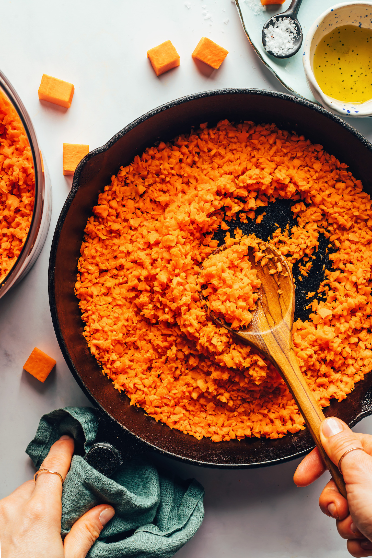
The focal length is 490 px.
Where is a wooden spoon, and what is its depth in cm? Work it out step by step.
Location: (280, 341)
Opposite edges: (248, 249), (345, 497)
Size in the image = √((345 − 248)² + (497 − 249)²) = 266 px
Actual size ≈ 20.7 cm
Depth = focal length × actual size / size in the image = 490 × 20.7 / 266 = 38.1 cm
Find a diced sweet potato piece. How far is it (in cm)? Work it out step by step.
Location: (163, 57)
Opposite edges: (153, 68), (173, 46)
Size in the image = √((173 − 153)² + (68 − 46)²) = 30 px
Actual size ≈ 2.5 cm
Depth = focal length × actual size / size in the image = 490 × 2.5 / 30 = 40.8 cm
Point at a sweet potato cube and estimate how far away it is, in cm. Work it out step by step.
Location: (39, 364)
Opposite edges: (33, 350), (46, 379)
Size in the image = √((46 − 33)² + (379 − 350)²) = 32 px
Actual size ≈ 2.8 cm
Depth = focal length × actual size / size in the image = 490 × 2.8 / 32 = 42.9 cm
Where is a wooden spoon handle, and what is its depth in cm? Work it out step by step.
Location: (306, 407)
Opposite edges: (282, 351), (345, 496)
Size in the image = √((345 − 282)² + (496 − 351)²) = 158 px
Actual size ≈ 11.7 cm
Depth = focal length × actual size / size in the image = 490 × 11.7 / 158 = 36.3 cm
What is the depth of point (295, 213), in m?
0.42
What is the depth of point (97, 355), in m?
0.40
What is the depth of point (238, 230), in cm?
41.7
